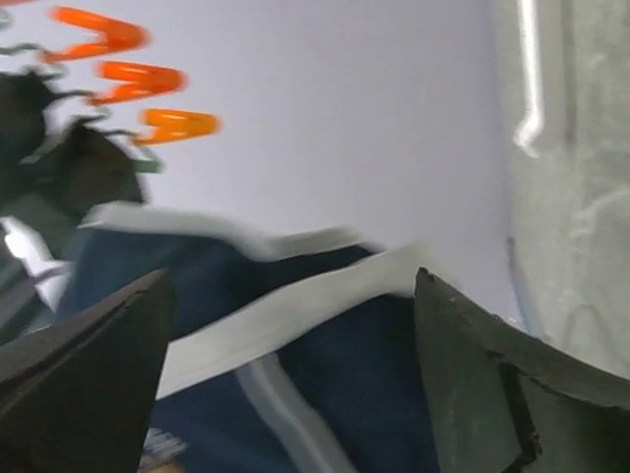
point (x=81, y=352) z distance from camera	3.6in
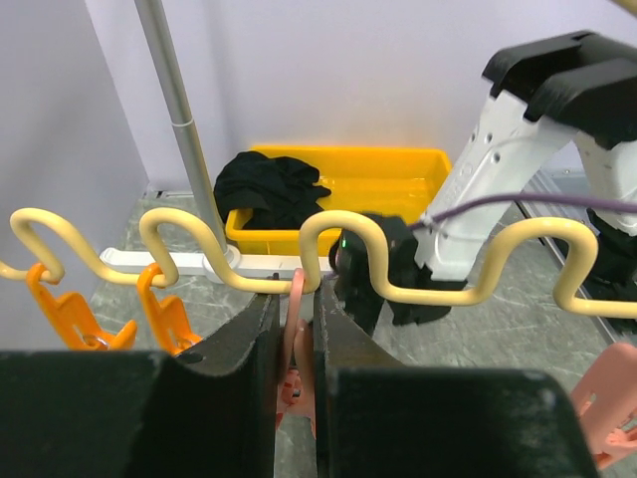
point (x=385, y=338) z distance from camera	20.2in
